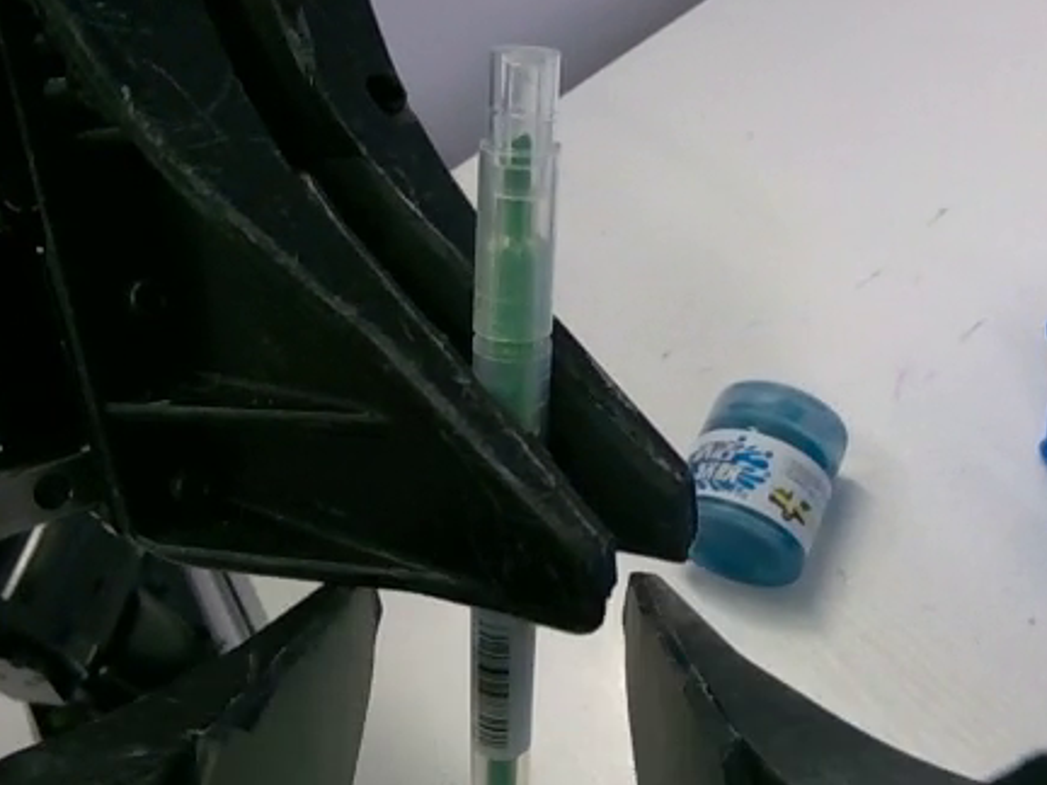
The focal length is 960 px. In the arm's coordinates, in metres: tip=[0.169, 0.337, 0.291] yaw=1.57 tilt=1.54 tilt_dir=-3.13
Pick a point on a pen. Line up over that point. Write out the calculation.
Pen: at (515, 250)
Going straight down, the gripper lands at: (495, 595)
Error right in the image ≈ 0.022 m
Error up in the image ≈ 0.013 m
Image right, in the arm's axes = (cos(yaw), sin(yaw)) = (cos(1.57), sin(1.57)) = (0.001, 1.000)
Image up, in the arm's axes = (-sin(yaw), cos(yaw)) = (-1.000, 0.001)
Move = error right * image right + error up * image up = 0.022 * (0.001, 1.000) + 0.013 * (-1.000, 0.001) = (-0.013, 0.022) m
Target = tip + move = (0.169, 0.337) + (-0.013, 0.022) = (0.156, 0.359) m
Length of the move = sqrt((-0.013)^2 + 0.022^2) = 0.026 m
Already lined up (within 0.02 m)? 0.026 >= 0.02, so no
